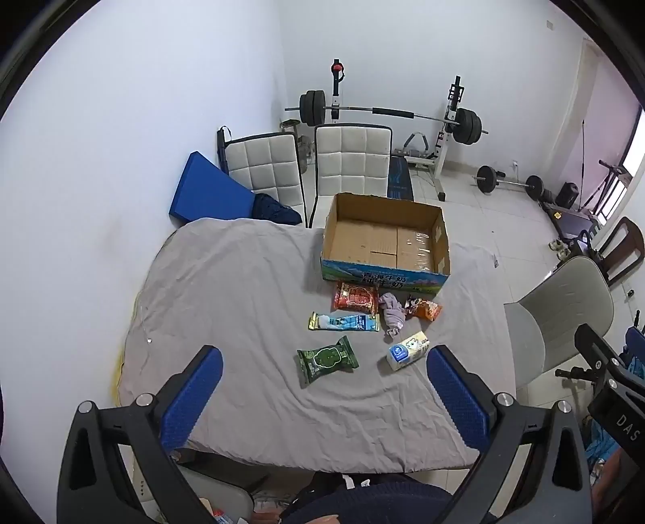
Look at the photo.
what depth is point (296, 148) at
97.1cm
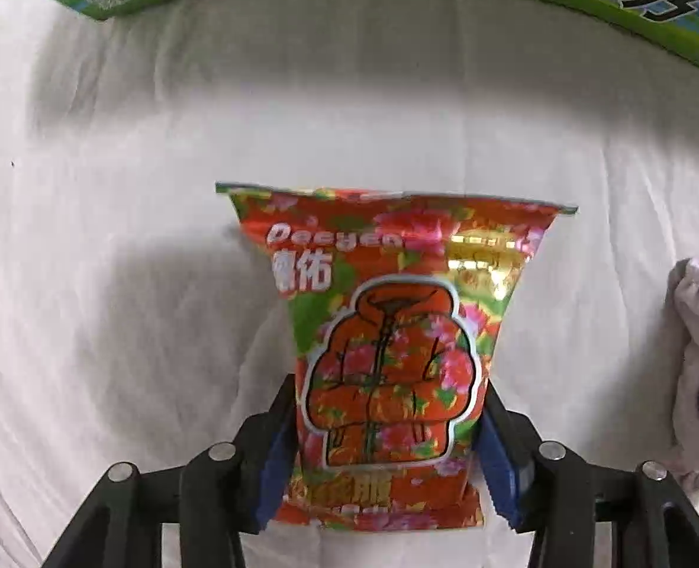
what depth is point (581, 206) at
11.0cm
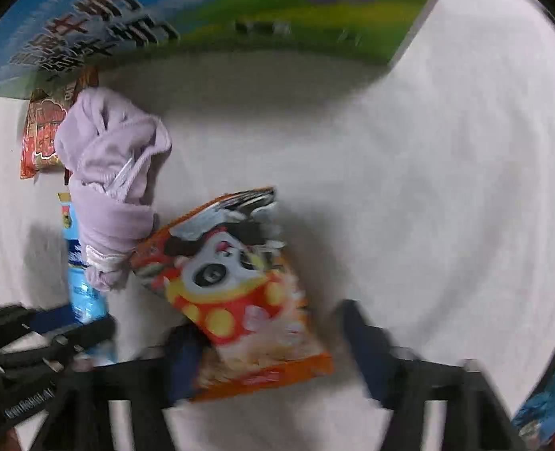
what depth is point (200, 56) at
11.1cm
